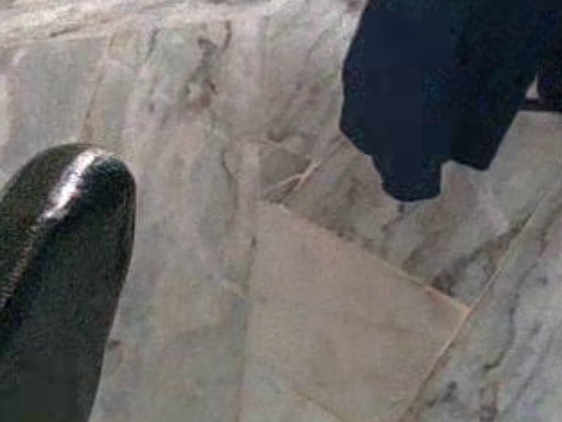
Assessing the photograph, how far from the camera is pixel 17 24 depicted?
1.436 m

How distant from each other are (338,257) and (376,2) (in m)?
0.588

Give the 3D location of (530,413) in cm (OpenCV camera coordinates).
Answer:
(28.6, 23.1, 83.6)

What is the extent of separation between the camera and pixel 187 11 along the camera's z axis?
1.393 m

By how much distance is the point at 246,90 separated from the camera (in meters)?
1.229

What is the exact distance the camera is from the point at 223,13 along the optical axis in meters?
1.375

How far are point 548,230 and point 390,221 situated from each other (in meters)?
0.215

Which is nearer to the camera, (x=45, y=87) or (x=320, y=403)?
(x=320, y=403)

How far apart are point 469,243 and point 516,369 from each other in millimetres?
185

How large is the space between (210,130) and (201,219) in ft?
0.599

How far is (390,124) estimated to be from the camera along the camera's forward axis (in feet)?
1.625

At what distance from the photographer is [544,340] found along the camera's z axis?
88.7cm

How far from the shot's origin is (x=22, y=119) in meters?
1.254

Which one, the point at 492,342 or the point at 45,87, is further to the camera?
the point at 45,87

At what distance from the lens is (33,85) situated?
51.45 inches

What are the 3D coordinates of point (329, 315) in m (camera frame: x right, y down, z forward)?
(0.064, 0.133, 0.945)

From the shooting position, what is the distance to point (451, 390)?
34.03 inches

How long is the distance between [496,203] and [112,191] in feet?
3.224

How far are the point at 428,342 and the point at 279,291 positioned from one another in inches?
8.05

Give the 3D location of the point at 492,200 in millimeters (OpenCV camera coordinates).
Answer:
(302, -15, 1023)
